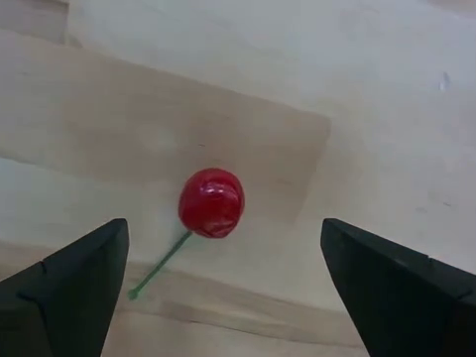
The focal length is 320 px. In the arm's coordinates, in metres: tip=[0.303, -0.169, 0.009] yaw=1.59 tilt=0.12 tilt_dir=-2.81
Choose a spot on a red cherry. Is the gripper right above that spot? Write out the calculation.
Red cherry: at (212, 196)
Going straight down, the gripper lands at: (235, 231)
Offset right in the image ≈ -0.009 m
Offset up in the image ≈ 0.013 m
Image right, in the arm's axes = (cos(yaw), sin(yaw)) = (cos(1.59), sin(1.59)) = (-0.019, 1.000)
Image up, in the arm's axes = (-sin(yaw), cos(yaw)) = (-1.000, -0.019)
Move = offset right * image right + offset up * image up = -0.009 * (-0.019, 1.000) + 0.013 * (-1.000, -0.019) = (-0.013, -0.009) m
Goal = tip + move = (0.303, -0.169) + (-0.013, -0.009) = (0.290, -0.178) m
Distance to move = sqrt((-0.013)^2 + (-0.009)^2) = 0.016 m
Lined up (within 0.02 m)? 0.016 < 0.02, so yes
